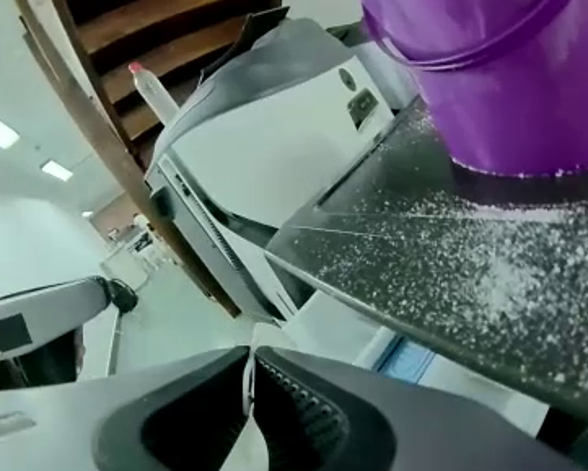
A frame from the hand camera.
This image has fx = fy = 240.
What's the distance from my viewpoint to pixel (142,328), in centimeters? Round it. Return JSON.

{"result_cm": 239}

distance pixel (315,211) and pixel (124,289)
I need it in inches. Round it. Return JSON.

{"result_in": 152}

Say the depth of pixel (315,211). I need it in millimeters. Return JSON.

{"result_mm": 204}

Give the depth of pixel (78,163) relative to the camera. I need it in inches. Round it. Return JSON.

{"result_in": 125}

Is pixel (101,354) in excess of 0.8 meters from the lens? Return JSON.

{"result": true}

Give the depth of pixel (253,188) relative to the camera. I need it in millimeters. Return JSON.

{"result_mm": 441}

